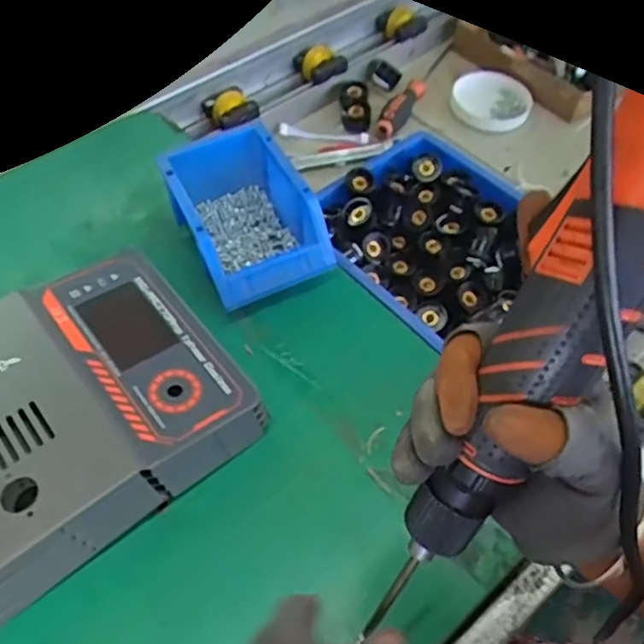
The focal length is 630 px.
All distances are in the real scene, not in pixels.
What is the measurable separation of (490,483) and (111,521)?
0.270 m

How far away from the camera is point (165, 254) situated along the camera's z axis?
1.915 feet

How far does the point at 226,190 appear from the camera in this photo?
614 millimetres

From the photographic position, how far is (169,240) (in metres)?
0.595

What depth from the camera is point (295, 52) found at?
78.7 cm

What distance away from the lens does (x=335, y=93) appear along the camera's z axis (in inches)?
31.46

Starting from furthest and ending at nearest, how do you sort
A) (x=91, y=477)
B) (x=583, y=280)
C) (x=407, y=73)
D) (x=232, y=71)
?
(x=407, y=73) → (x=232, y=71) → (x=91, y=477) → (x=583, y=280)

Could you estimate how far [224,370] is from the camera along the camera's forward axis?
1.467 feet

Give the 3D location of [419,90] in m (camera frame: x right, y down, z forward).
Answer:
(0.123, -0.292, 0.796)

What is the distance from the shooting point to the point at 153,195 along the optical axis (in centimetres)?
62.5

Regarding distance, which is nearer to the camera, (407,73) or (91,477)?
(91,477)

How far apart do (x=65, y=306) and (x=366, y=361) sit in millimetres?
233

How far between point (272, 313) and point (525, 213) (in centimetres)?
31.4

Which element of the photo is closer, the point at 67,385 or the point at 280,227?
the point at 67,385

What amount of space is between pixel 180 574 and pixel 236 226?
30.8 cm

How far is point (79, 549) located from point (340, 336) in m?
0.250

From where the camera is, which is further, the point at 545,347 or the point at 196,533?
the point at 196,533

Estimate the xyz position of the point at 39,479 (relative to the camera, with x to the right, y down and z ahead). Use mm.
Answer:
(-172, 96, 385)

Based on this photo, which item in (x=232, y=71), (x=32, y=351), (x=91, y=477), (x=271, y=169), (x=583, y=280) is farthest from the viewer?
(x=232, y=71)

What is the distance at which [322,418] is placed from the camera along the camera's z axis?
48.3 cm

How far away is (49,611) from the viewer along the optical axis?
417 mm

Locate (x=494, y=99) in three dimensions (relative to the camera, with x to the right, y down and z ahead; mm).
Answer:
(223, -287, 815)

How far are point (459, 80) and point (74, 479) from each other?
2.309 ft
